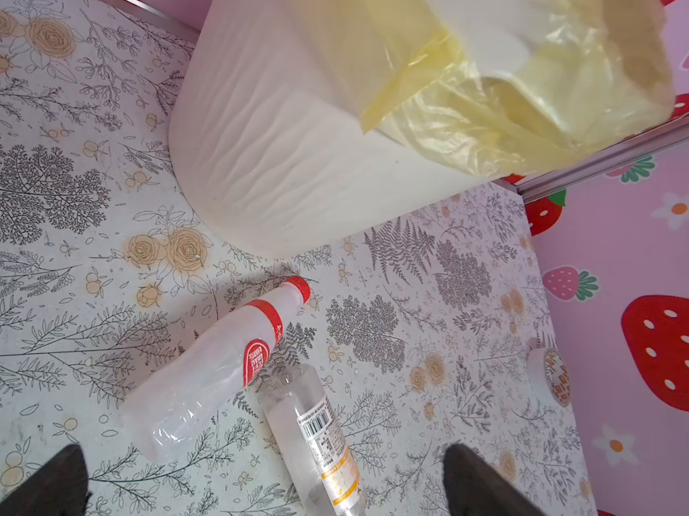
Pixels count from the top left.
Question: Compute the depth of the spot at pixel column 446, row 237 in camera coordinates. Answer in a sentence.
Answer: The depth at the spot at pixel column 446, row 237 is 64.1 centimeters.

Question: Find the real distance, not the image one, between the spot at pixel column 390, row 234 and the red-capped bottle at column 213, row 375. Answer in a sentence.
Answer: Taking depth into account, the spot at pixel column 390, row 234 and the red-capped bottle at column 213, row 375 are 34.4 centimeters apart.

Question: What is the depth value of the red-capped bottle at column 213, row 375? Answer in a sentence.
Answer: From the lens, the red-capped bottle at column 213, row 375 is about 26.3 centimeters away.

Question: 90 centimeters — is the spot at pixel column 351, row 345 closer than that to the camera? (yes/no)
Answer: Yes.

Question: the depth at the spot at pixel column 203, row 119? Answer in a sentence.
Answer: The depth of the spot at pixel column 203, row 119 is 27.3 centimeters.

